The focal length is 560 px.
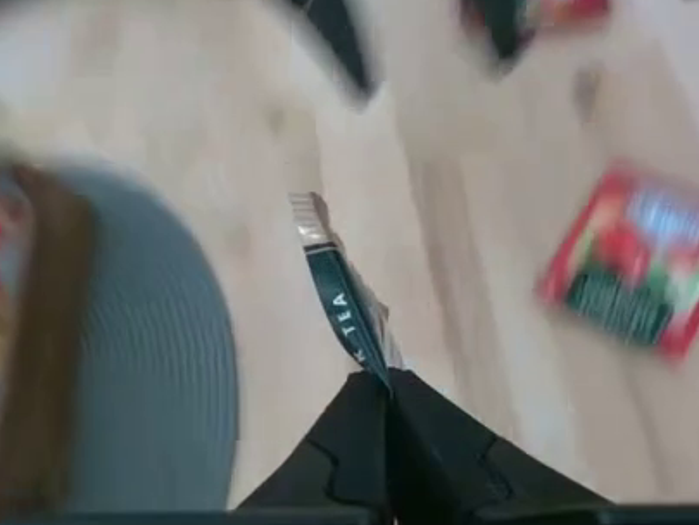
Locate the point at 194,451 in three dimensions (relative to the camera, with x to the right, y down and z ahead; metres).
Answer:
(-0.076, 0.092, 0.264)

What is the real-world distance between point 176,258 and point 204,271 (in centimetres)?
2.1

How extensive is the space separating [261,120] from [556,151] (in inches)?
6.62

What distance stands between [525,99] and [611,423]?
0.167 meters

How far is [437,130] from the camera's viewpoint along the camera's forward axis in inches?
11.98

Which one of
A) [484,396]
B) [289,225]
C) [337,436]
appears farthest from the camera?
[289,225]

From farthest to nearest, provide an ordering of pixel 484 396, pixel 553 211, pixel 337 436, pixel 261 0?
pixel 261 0 → pixel 553 211 → pixel 484 396 → pixel 337 436

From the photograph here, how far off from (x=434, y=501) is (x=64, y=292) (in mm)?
281

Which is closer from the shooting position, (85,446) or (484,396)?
(484,396)

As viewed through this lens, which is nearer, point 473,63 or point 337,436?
point 337,436

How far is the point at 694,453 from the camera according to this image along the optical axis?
21.7 centimetres

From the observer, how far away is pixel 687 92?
278 mm

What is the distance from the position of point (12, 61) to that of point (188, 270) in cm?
26.3

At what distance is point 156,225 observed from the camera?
0.325 metres

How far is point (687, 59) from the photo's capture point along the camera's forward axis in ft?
0.937

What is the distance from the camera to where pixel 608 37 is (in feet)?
0.991

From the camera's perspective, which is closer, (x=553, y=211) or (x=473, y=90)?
(x=553, y=211)

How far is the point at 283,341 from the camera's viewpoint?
0.277m

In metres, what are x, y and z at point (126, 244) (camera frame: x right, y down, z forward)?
(-0.132, -0.011, 0.325)

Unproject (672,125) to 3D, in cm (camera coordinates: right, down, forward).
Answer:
(15.3, -6.5, 27.4)

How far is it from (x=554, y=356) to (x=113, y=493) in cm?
21.9

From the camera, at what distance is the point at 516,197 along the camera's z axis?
0.912ft

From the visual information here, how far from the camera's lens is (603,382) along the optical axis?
23.5 cm
